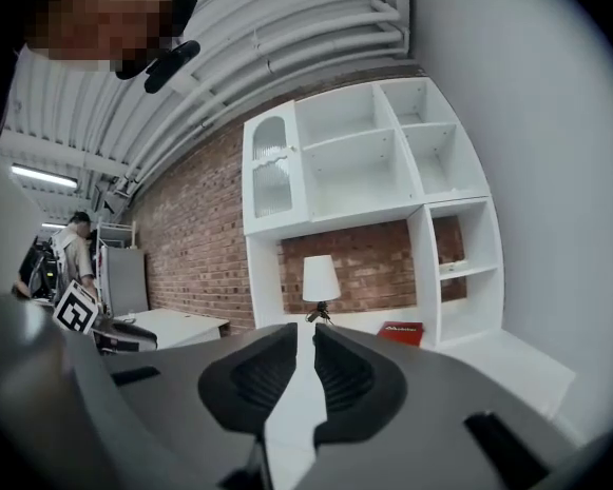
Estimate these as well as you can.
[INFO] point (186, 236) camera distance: 133.0 cm.
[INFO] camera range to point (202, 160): 135.4 cm.
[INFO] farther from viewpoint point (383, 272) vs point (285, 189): Point (383, 272).
